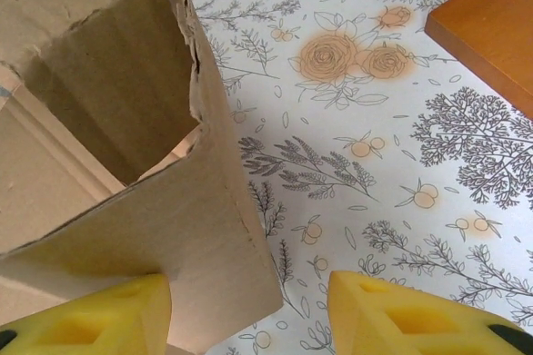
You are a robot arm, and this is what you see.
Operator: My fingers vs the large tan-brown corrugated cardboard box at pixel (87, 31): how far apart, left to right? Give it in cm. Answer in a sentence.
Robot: The left-right offset of the large tan-brown corrugated cardboard box at pixel (87, 31) with respect to the end effector is 3.8 centimetres left.
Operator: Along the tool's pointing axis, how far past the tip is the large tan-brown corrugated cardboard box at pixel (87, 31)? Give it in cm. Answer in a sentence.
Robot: In the pointing direction, the distance still to close between the jaws and the large tan-brown corrugated cardboard box at pixel (87, 31) is 1.8 centimetres.
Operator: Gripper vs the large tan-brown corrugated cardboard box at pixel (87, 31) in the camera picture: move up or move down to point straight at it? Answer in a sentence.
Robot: Judging by the wrist camera, the tool tip reaches alignment with the large tan-brown corrugated cardboard box at pixel (87, 31) by moving up.
